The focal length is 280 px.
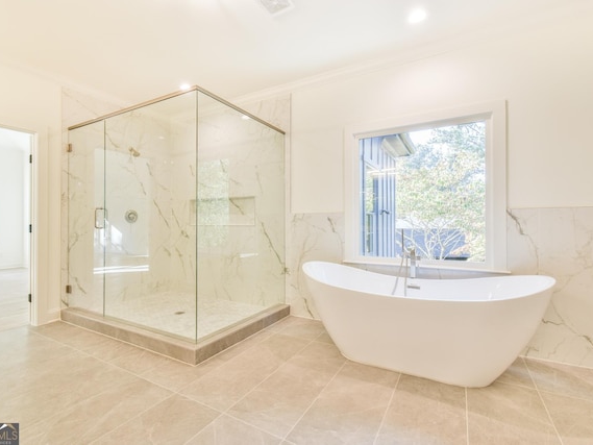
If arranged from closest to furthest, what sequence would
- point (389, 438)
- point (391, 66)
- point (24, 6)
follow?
point (389, 438), point (24, 6), point (391, 66)

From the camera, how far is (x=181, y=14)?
200 cm

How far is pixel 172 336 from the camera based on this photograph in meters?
2.15

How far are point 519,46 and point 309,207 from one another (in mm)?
2075

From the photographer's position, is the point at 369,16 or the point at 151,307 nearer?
the point at 369,16

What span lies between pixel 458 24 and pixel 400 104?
25.6 inches

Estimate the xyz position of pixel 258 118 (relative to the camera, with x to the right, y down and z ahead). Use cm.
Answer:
(-41, -112, 302)

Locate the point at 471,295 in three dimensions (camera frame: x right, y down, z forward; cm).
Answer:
(131, 55, 218)

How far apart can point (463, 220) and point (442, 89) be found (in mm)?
1111

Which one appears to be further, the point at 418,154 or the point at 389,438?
the point at 418,154

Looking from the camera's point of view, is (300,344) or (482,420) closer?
(482,420)

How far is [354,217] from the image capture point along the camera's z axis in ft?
9.05

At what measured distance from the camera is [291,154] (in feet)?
10.0

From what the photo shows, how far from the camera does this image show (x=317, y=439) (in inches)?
50.6

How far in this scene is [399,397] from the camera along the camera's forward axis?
5.33ft

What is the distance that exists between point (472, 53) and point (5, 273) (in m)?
7.94

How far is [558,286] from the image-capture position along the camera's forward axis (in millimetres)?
2069

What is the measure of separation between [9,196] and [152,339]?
6.36m

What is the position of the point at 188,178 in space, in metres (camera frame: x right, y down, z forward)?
(-1.22, -0.49, 3.12)

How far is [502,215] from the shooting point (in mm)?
2201

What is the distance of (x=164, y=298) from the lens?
328 cm

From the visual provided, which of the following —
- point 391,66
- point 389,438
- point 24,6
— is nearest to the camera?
point 389,438

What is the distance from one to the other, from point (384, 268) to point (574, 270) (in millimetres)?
1271
